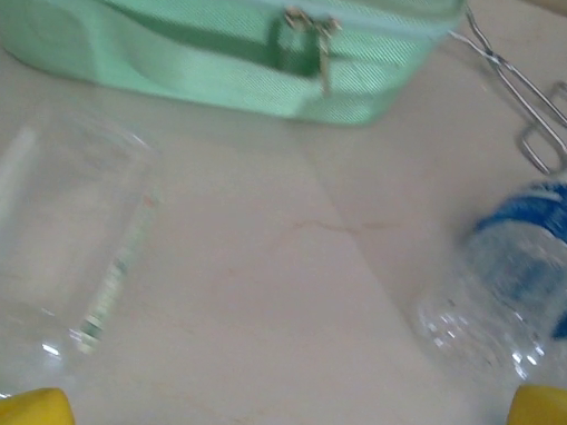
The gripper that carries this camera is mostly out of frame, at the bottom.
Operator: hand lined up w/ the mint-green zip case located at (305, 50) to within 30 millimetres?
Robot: No.
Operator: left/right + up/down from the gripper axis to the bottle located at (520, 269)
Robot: Right: 119 millimetres / down: 35 millimetres.
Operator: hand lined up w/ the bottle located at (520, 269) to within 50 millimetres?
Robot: No.
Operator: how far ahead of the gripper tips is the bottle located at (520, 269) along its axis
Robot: 127 millimetres.
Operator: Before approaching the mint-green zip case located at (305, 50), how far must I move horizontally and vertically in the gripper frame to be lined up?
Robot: Right: 9 millimetres / up: 66 millimetres.
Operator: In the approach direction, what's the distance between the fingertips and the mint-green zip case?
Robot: 175 millimetres.
